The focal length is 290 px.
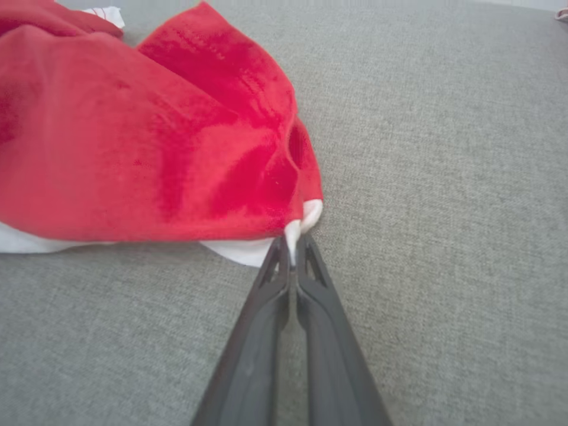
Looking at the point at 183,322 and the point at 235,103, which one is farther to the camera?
the point at 235,103

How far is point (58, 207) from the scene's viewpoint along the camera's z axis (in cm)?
11.5

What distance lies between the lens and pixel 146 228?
0.12 metres

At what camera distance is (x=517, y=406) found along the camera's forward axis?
72mm

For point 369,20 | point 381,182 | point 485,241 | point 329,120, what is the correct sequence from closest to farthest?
point 485,241, point 381,182, point 329,120, point 369,20

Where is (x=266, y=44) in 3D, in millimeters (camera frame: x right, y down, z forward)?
(-12, -115, 208)

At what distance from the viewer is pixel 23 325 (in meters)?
0.11

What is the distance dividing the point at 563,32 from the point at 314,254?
0.28 metres

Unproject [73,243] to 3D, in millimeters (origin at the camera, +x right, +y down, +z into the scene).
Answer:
(-85, 12, 121)

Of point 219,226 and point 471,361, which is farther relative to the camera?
point 219,226

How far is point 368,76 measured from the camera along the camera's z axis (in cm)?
17.3

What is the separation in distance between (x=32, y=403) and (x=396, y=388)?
0.383ft

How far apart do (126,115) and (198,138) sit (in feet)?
0.09

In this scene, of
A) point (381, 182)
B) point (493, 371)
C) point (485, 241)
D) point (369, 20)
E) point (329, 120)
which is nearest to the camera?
point (493, 371)

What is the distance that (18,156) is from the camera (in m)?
0.12

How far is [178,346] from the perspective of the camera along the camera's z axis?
0.307 ft

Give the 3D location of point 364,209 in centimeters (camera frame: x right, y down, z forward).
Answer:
(3.3, -0.2, 11.7)

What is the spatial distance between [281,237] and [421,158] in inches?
2.95

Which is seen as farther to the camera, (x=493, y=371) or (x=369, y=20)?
(x=369, y=20)

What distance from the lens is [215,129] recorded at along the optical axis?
5.35 inches

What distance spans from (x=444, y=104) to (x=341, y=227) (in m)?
0.10

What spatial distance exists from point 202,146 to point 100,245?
5.9 centimetres

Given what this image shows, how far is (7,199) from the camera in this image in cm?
11.9
